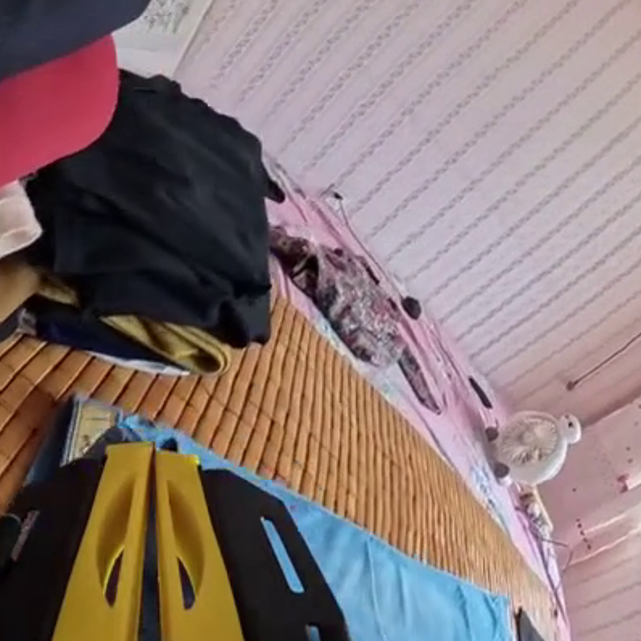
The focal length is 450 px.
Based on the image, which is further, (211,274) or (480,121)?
(480,121)

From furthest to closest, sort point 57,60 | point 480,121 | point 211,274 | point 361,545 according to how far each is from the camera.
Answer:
1. point 480,121
2. point 361,545
3. point 211,274
4. point 57,60

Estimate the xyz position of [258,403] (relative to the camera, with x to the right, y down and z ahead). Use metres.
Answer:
(-0.091, 0.122, 0.668)

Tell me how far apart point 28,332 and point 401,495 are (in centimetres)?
72.9

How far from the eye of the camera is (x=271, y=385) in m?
0.725

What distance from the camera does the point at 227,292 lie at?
460mm

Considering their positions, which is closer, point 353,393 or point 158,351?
point 158,351

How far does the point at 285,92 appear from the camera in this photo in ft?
6.325

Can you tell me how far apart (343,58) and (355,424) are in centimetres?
163.4

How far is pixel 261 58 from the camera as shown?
185.9 cm

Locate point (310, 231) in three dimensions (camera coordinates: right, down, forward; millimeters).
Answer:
(-26, -293, 1530)

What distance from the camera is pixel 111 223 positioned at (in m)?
0.379

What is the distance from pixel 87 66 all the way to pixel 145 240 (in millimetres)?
187

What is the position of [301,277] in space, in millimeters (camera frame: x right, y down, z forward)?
(-42, -102, 1113)

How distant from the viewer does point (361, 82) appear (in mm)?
1909

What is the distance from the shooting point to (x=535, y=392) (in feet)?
8.257

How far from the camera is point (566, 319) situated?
2.339 meters

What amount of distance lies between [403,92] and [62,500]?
7.068ft

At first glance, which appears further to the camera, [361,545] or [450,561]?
[450,561]

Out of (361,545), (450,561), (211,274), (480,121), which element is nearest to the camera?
(211,274)

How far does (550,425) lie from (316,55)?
1675mm

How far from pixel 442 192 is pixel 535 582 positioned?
1598 mm

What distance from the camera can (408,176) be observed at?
2.086m
